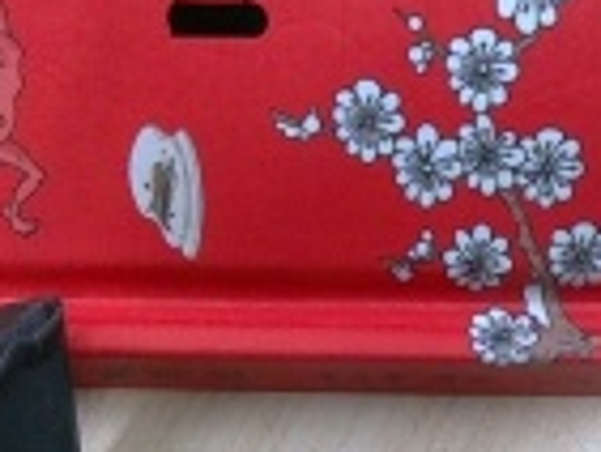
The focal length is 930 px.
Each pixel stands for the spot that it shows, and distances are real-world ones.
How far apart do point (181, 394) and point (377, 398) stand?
0.065ft

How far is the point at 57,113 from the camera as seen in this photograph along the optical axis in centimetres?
9.0

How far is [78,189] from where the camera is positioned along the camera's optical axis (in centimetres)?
9.1

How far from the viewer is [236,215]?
3.51 inches

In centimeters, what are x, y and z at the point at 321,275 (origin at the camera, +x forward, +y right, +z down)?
(8.9, 0.2, 0.5)

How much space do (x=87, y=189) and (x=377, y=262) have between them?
0.028 meters

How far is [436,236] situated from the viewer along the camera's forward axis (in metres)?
0.086

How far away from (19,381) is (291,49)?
37mm

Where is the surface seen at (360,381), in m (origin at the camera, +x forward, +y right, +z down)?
(0.088, 0.006, 0.015)

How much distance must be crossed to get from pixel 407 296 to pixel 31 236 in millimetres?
36

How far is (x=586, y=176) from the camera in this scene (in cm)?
8.3

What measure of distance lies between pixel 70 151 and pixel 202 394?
27 mm

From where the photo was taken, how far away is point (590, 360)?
0.081 meters

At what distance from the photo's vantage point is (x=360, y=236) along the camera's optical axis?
8.7cm

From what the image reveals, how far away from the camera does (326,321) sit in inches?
3.44

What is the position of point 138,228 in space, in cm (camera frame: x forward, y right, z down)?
(9.1, -1.5, 0.0)

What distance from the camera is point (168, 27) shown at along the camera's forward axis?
0.286 feet

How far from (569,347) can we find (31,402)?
46 mm
